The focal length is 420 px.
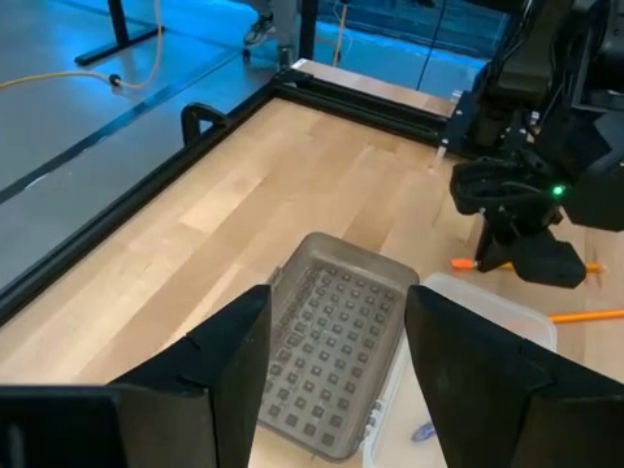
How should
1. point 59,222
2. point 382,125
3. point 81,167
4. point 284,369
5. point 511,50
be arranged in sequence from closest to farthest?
point 284,369 → point 511,50 → point 382,125 → point 59,222 → point 81,167

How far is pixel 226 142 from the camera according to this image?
658 mm

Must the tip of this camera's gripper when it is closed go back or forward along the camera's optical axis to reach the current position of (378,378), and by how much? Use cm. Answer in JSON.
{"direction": "forward", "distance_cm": 28.6}

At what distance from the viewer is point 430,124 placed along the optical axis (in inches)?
28.95

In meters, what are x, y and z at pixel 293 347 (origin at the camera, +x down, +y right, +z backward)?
(0.111, -0.019, -0.409)

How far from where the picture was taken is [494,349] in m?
0.071

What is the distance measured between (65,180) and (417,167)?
6.117ft

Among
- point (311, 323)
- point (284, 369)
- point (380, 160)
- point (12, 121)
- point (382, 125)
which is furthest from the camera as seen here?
point (12, 121)

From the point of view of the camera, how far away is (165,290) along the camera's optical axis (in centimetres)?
44.5

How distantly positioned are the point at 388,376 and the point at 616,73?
29.7 centimetres

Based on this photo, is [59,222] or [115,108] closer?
[59,222]

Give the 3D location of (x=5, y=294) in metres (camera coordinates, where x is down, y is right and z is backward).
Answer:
(0.060, -0.301, -0.400)

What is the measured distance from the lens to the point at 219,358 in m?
0.068

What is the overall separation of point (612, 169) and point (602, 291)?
289mm

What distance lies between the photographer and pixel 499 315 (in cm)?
43.4

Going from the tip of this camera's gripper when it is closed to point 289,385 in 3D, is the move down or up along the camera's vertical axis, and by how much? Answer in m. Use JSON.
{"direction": "down", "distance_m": 0.118}

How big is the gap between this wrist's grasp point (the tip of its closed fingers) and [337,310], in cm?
34.2

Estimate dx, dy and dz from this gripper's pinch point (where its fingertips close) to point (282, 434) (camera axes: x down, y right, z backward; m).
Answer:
(0.147, -0.031, -0.236)

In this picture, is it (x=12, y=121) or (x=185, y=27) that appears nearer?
(x=12, y=121)

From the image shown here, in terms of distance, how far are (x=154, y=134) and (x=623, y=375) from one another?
231.1 cm

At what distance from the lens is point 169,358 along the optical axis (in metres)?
0.068

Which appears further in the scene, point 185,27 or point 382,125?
point 185,27

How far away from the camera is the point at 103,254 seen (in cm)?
47.0

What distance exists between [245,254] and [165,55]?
2999 millimetres

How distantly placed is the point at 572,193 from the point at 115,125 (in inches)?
96.38

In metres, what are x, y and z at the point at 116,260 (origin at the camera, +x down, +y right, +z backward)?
(0.030, -0.220, -0.464)

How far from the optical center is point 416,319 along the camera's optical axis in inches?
3.80
